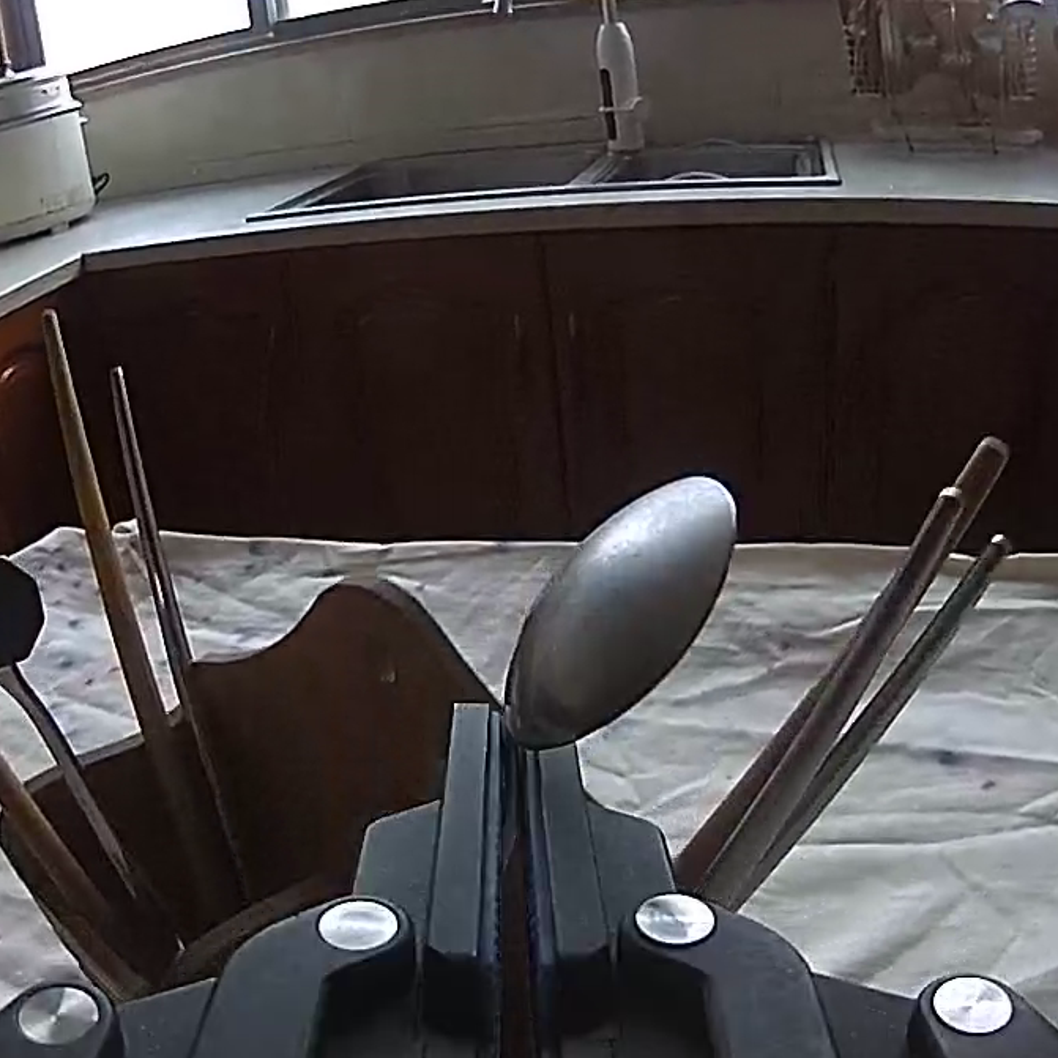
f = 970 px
wondering how long the spoon is Answer: 3.9 cm end to end.
Looking at the picture, what's the actual width of the spoon? Answer: Approximately 1.7 cm.
Which has the larger distance to the camera, the wooden holder @ (x=331, y=724) or the spoon? Answer: The wooden holder is farther.
